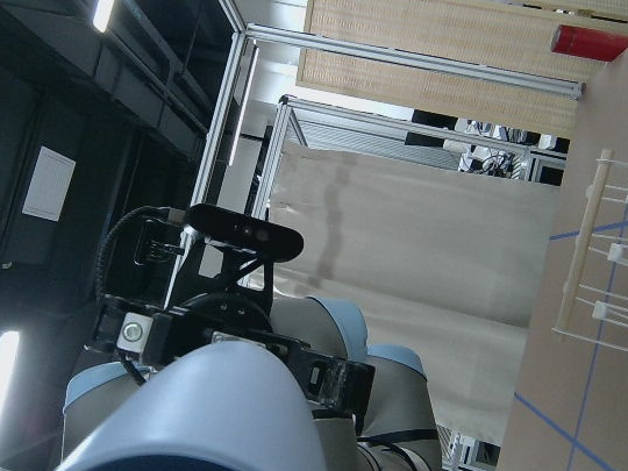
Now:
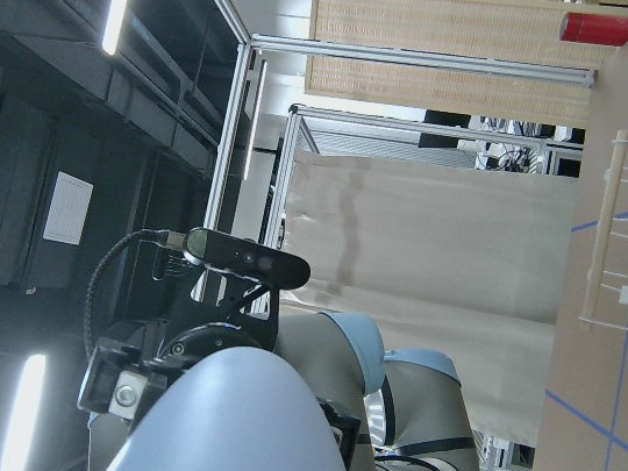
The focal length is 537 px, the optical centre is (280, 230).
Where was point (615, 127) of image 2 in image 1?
[599, 143]
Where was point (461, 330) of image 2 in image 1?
[435, 329]
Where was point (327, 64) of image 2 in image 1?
[320, 58]
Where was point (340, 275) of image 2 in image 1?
[320, 268]
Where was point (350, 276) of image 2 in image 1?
[331, 269]
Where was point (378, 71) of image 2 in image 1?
[371, 68]
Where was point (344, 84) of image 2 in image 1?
[336, 78]
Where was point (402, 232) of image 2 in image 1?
[385, 229]
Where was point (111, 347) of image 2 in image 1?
moved
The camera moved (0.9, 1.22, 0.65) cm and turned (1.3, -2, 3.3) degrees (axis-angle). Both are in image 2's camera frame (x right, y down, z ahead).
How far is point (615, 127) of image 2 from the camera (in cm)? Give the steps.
Match in image 1: (599, 143)
Lens distortion: small
With the camera's turn undone = (599, 143) rotated by (-1.3, 2, -3.3) degrees = (618, 135)
Disparity in y = 135 - 127 = 8 px, too small to triangulate
Estimated depth ≈ 114.3 cm
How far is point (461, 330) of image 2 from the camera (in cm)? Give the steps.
Match in image 1: (435, 329)
Lens distortion: small
With the camera's turn undone = (435, 329) rotated by (-1.3, 2, -3.3) degrees = (462, 333)
Disparity in y = 333 - 330 = 3 px, too small to triangulate
Estimated depth ≈ 183.6 cm
